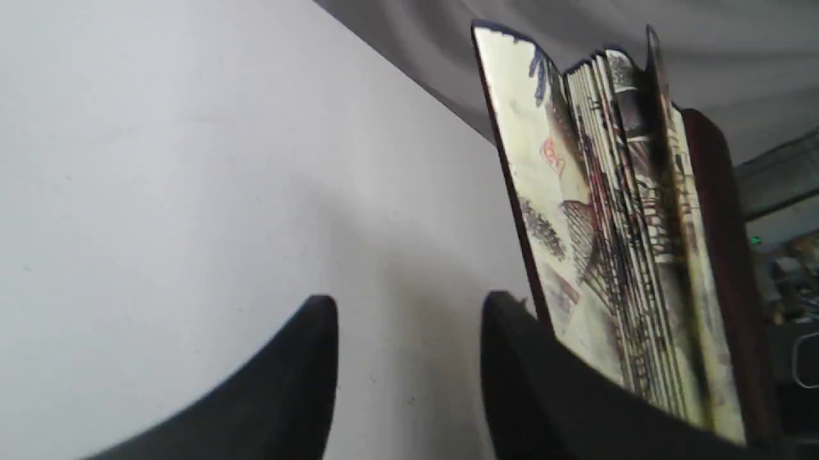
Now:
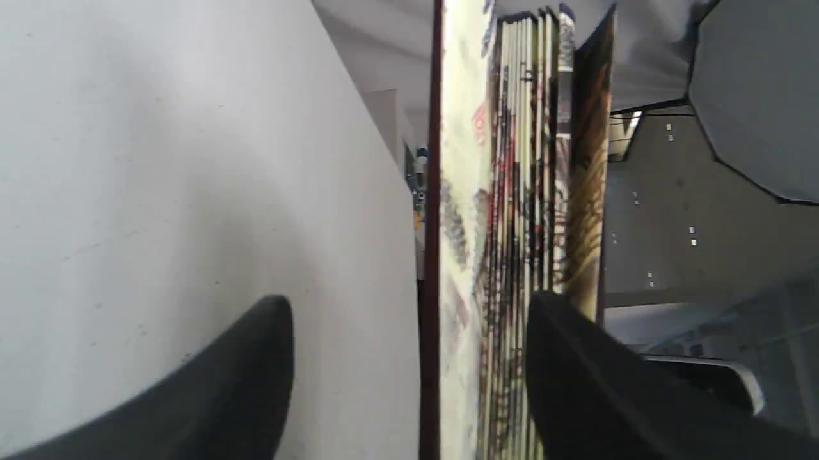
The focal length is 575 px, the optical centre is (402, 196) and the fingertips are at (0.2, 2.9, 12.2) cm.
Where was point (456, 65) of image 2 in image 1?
[511, 119]
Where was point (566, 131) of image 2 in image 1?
[636, 135]
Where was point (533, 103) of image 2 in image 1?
[604, 124]
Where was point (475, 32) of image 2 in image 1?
[525, 92]
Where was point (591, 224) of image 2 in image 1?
[678, 199]
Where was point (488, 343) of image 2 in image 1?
[618, 319]
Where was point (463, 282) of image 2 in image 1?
[564, 269]
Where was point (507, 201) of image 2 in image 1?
[603, 205]
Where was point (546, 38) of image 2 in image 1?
[601, 73]
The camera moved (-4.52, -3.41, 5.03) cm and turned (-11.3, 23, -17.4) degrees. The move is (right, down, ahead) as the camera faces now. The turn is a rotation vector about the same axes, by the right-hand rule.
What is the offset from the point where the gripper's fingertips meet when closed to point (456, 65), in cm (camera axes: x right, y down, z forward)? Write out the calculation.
Match in image 1: (511, 119)
Lens distortion: small
With the camera's turn undone = (511, 119) rotated by (11.3, -23, 17.4) degrees = (317, 2)
Disparity in x = 317 − 456 = -139 px
Pixels from centre = 317 − 402 = -85 px
Depth = (focal length × move right − pixels from centre × move ahead) ÷ disparity = (575 × (-4.52) − (-85) × 5.03) ÷ (-139) = (-2599 − (-427.55)) ÷ (-139) = -2171.45 ÷ (-139) = 15.6 cm
Right of the camera = (x − centre x) × depth ÷ focal length = (456 − 402) × 15.6 ÷ 575 = 1.5 cm
Down from the camera = (y − centre y) × depth ÷ focal length = (65 − 196) × 15.6 ÷ 575 = -3.6 cm
Offset = (right, down, depth) − fingertips = (1.5, -3.6, 15.6) − (0.2, 2.9, 12.2) = (1.3, -6.5, 3.4) cm
Between the fingers? no
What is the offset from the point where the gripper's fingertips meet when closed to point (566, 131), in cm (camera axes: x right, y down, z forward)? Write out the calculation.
Match in image 1: (636, 135)
Lens distortion: small
With the camera's turn undone = (636, 135) rotated by (11.3, -23, 17.4) degrees = (423, 63)
Disparity in x = 423 − 566 = -143 px
Pixels from centre = 423 − 402 = 21 px
Depth = (focal length × move right − pixels from centre × move ahead) ÷ disparity = (575 × (-4.52) − 21 × 5.03) ÷ (-143) = (-2599 − 105.63) ÷ (-143) = -2704.63 ÷ (-143) = 18.9 cm
Right of the camera = (x − centre x) × depth ÷ focal length = (566 − 402) × 18.9 ÷ 575 = 5.4 cm
Down from the camera = (y − centre y) × depth ÷ focal length = (131 − 196) × 18.9 ÷ 575 = -2.1 cm
Offset = (right, down, depth) − fingertips = (5.4, -2.1, 18.9) − (0.2, 2.9, 12.2) = (5.2, -5.0, 6.7) cm
Between the fingers? no
